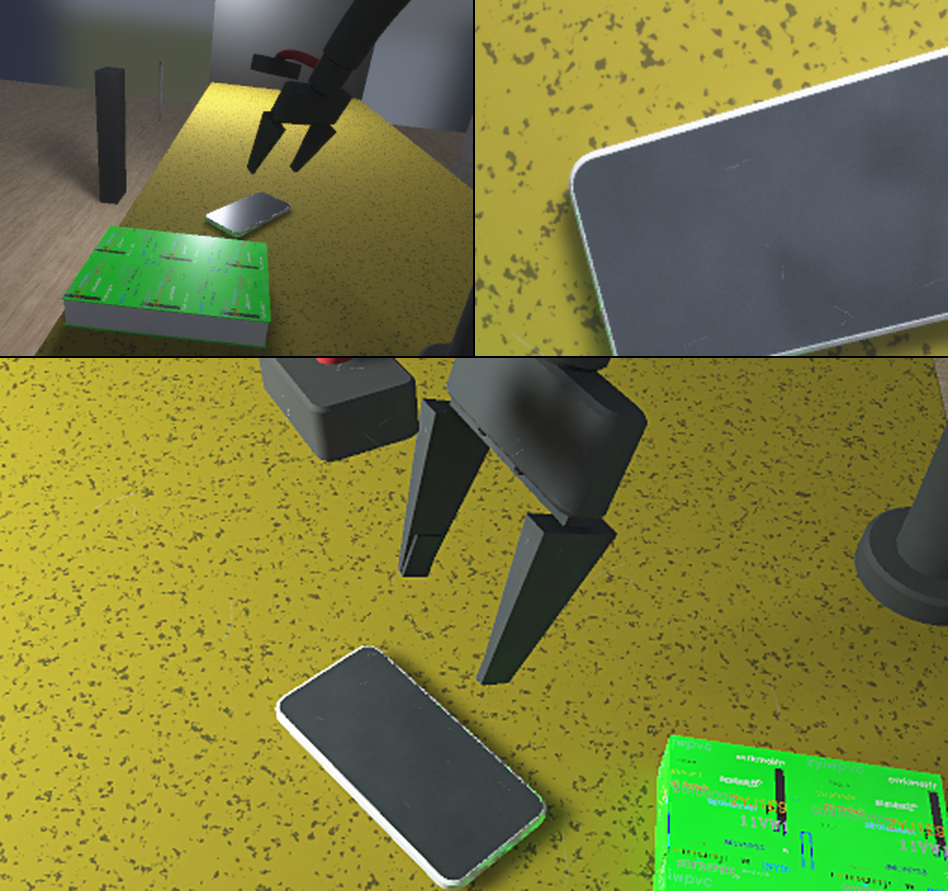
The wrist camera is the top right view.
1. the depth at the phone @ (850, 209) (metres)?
0.211
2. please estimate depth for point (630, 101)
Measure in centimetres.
23.6
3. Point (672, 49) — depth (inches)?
9.1
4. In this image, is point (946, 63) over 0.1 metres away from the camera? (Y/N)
Y
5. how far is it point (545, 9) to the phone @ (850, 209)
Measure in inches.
4.4
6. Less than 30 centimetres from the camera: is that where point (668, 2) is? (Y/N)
Y
